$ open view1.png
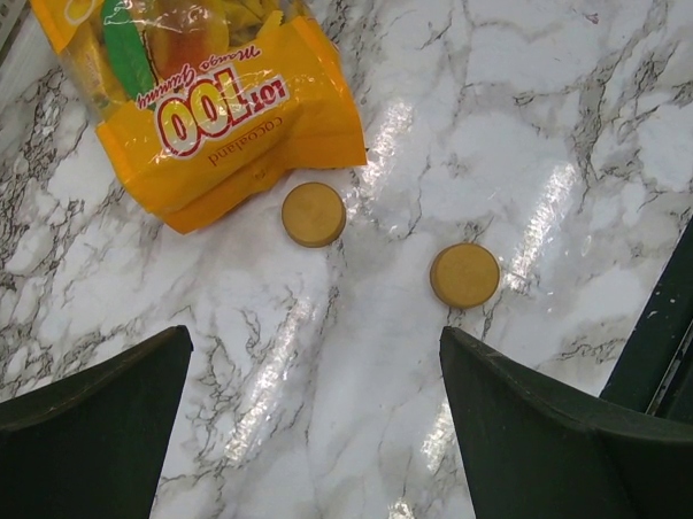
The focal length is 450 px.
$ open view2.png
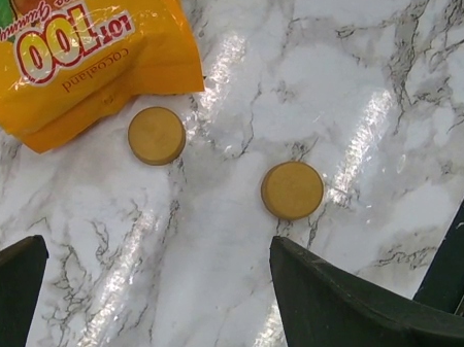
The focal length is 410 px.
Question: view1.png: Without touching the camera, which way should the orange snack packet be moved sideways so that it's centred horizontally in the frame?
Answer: right

